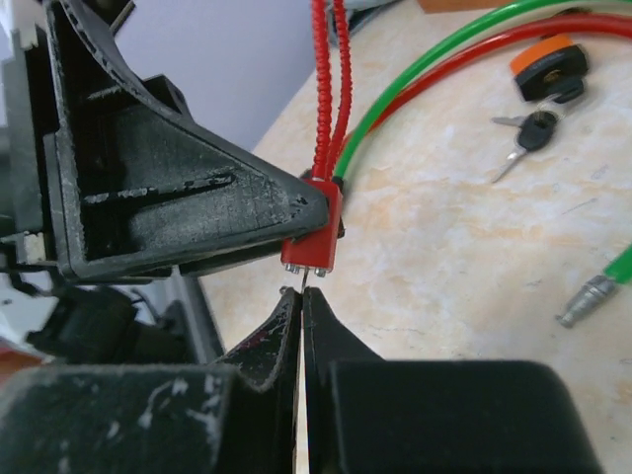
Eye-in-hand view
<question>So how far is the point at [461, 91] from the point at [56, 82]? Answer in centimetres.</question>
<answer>~33.7 cm</answer>
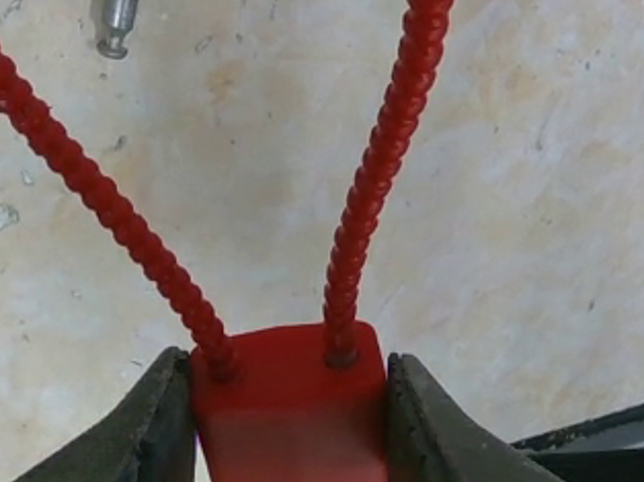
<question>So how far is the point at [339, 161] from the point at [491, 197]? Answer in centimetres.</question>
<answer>~8.9 cm</answer>
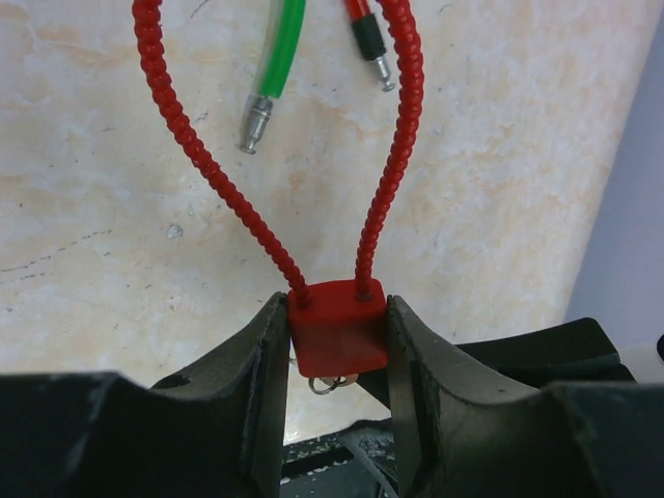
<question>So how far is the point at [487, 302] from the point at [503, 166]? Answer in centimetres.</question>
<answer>~15.3 cm</answer>
